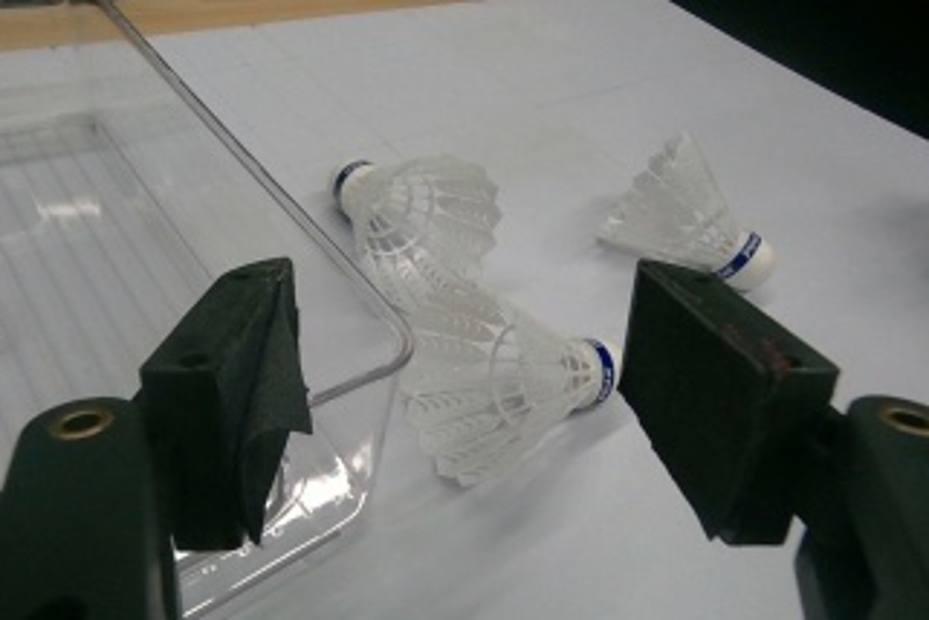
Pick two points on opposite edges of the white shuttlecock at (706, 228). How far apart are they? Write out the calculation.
Physical size ≈ 8.3 cm
Edges: (633, 180), (771, 271)
Size in the image = √((771 − 633)² + (271 − 180)²) = 165 px
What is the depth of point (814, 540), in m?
0.076
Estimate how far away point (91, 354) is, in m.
0.213
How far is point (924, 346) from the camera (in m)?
0.306
